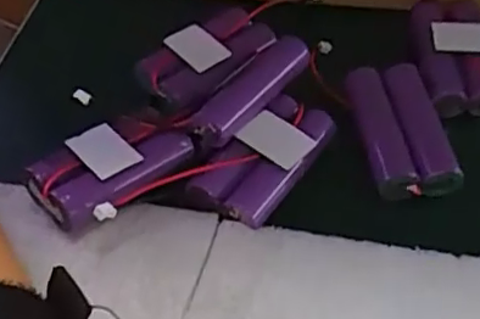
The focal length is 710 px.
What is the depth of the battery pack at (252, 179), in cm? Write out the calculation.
Endpoints: (315, 109), (227, 216)
True span ≈ 6.1 cm
Span in pixels = √((315 - 227)² + (216 - 109)²) = 139 px
Depth = focal length · true span / span in pixels = 710 · 6.1 / 139 = 31.2 cm
